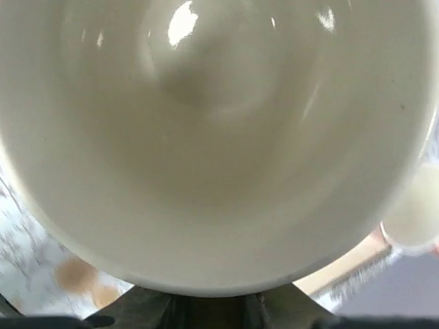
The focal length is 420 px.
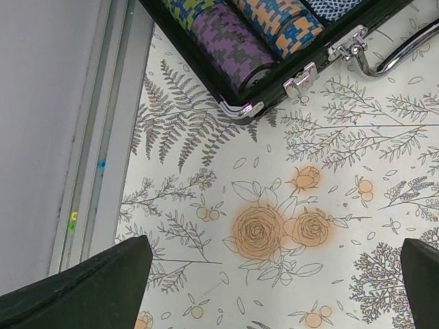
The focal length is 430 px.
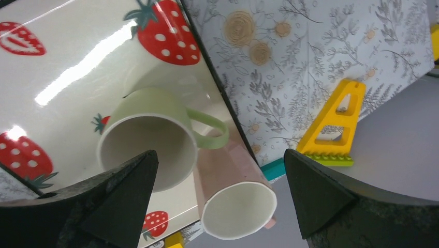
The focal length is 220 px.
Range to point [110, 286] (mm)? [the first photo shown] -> 419 mm.
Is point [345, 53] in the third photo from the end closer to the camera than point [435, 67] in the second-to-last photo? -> Yes.
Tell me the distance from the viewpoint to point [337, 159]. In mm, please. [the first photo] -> 103 mm.
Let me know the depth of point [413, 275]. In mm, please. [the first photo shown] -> 506 mm.
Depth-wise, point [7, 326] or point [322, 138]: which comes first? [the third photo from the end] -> Point [7, 326].
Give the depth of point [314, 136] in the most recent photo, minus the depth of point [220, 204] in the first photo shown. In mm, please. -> 231 mm.
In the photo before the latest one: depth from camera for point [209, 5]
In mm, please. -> 338 mm.
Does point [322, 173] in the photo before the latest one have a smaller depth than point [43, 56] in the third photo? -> No.
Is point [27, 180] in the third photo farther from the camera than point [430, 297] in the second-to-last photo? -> Yes.
